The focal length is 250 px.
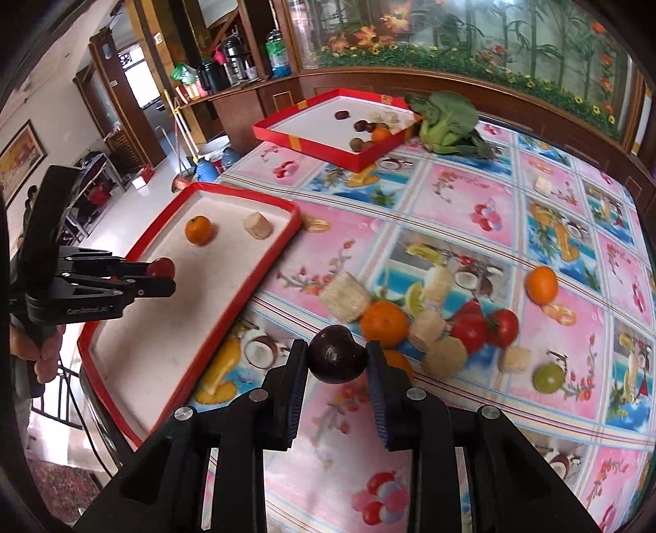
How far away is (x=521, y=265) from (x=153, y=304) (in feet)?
1.363

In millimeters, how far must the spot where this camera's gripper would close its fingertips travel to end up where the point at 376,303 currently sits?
70

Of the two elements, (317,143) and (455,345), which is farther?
(317,143)

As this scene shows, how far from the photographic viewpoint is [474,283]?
21.1cm

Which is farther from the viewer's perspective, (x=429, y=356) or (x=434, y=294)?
(x=434, y=294)

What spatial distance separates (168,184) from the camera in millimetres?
2128

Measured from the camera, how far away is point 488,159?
1.047 ft

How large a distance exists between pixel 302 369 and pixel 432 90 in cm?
128.1

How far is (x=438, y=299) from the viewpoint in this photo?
0.210 meters

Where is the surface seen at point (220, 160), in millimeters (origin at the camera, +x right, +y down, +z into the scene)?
(-798, -851, 1496)

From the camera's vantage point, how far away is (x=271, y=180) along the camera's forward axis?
13.70 inches

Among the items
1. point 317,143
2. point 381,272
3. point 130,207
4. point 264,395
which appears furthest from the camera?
point 130,207

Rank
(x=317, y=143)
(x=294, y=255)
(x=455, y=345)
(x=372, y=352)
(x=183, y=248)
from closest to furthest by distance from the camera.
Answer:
(x=372, y=352), (x=455, y=345), (x=294, y=255), (x=183, y=248), (x=317, y=143)

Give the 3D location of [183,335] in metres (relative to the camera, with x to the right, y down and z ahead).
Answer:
(-0.153, 0.054, 0.220)

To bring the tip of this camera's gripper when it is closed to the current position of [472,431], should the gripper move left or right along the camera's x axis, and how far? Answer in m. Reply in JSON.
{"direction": "right", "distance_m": 0.042}

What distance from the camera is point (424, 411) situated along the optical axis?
6.9 cm

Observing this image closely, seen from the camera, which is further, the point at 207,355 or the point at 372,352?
the point at 207,355

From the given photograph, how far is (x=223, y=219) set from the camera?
30.2cm

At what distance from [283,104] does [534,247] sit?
4.838 ft

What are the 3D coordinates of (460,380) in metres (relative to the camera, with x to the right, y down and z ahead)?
(0.099, 0.077, 0.169)

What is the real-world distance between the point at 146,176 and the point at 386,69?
306.2 cm

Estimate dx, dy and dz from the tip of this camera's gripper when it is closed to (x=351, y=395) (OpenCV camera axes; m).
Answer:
(0.012, 0.050, 0.049)

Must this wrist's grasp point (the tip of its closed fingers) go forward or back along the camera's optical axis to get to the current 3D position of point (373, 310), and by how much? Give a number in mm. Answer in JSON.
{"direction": "forward", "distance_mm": 55}

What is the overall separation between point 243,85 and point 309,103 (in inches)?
41.94

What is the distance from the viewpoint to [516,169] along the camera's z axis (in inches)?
11.84

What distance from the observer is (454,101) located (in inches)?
10.59

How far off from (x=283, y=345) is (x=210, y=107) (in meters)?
2.188
